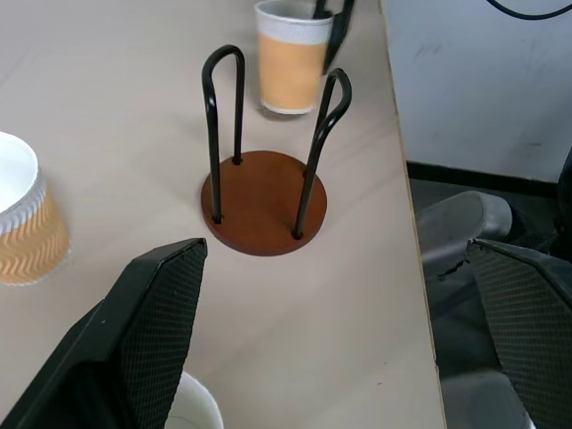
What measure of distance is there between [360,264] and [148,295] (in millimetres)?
257

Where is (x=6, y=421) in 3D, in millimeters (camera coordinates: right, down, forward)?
(-38, 29, 53)

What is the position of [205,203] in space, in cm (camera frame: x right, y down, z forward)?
(-6.5, -0.9, 32.1)

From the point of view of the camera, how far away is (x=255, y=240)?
1.003 feet

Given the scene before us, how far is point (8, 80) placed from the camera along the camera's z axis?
386 mm

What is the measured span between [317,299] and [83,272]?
0.17 metres

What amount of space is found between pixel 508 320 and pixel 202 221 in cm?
26.2

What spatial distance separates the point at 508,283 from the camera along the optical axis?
3.29 inches

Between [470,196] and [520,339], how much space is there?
1.649ft

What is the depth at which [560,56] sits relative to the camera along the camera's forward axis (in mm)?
872

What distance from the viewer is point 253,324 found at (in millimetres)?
275

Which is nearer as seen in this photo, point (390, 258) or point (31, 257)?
point (31, 257)

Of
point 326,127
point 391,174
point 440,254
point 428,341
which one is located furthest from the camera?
point 440,254

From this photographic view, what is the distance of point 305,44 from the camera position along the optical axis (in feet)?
1.08

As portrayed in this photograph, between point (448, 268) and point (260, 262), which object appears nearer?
point (260, 262)

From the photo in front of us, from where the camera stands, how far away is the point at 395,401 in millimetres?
256

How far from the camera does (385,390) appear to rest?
25.9 cm

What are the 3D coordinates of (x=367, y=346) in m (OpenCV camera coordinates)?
(0.058, 0.094, 0.275)

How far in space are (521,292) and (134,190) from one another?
0.31 m

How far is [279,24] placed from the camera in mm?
321

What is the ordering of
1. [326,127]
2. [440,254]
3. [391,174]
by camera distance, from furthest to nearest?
1. [440,254]
2. [391,174]
3. [326,127]

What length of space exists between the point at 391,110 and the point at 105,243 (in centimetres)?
30.8
